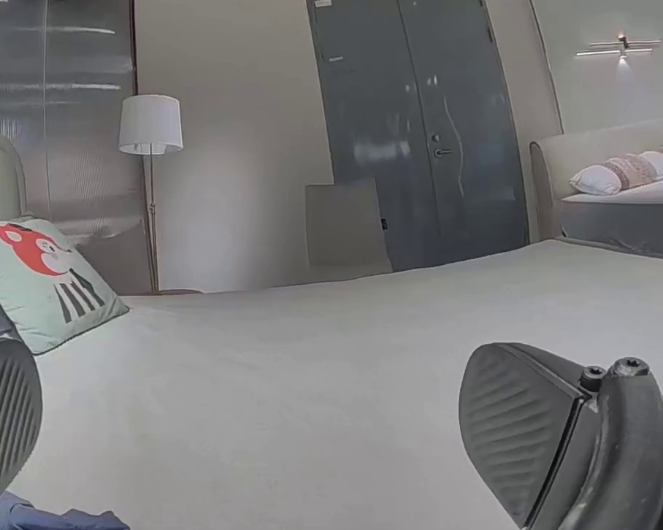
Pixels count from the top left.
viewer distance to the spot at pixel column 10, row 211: 121 cm
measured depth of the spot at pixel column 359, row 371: 67 cm
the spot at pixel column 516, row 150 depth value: 295 cm
